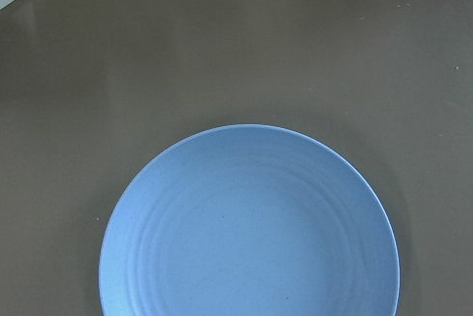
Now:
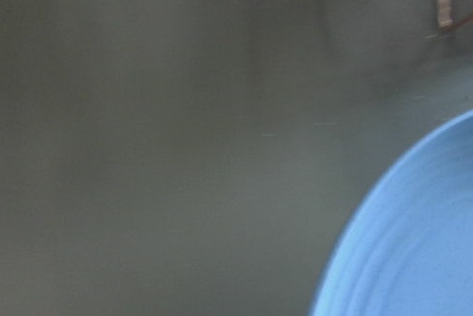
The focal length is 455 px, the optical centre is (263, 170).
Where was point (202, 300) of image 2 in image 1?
[328, 135]
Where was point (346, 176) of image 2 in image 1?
[426, 42]
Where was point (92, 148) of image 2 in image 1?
[246, 41]
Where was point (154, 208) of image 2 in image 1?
[290, 77]
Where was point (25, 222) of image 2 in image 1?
[211, 92]
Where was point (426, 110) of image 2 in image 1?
out of view
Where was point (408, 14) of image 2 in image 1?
out of view
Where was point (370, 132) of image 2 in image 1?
[443, 8]
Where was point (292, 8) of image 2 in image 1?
out of view
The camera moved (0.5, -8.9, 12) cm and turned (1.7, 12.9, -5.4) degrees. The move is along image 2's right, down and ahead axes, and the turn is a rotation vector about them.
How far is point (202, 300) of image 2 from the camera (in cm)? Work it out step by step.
Match in image 1: (328, 135)
Lens distortion: small
With the camera's turn undone = (328, 135) rotated by (-1.7, -12.9, 5.4) degrees = (227, 150)
Parallax in y = 150 - 300 = -150 px
Pixels from centre = 150 - 170 = -20 px
Depth = (focal length × move down - pixels from centre × move ahead) / parallax = (455 × (-8.9) - (-20) × 12) / (-150) = (-4049.5 - (-240)) / (-150) = -3809.5 / (-150) = 25.4 cm
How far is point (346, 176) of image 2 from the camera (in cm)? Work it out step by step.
Match in image 1: (426, 42)
Lens distortion: small
With the camera's turn undone = (426, 42) rotated by (-1.7, -12.9, 5.4) degrees = (327, 73)
Parallax in y = 73 - 176 = -103 px
Pixels from centre = 73 - 170 = -97 px
Depth = (focal length × move down - pixels from centre × move ahead) / parallax = (455 × (-8.9) - (-97) × 12) / (-103) = (-4049.5 - (-1164)) / (-103) = -2885.5 / (-103) = 28.0 cm
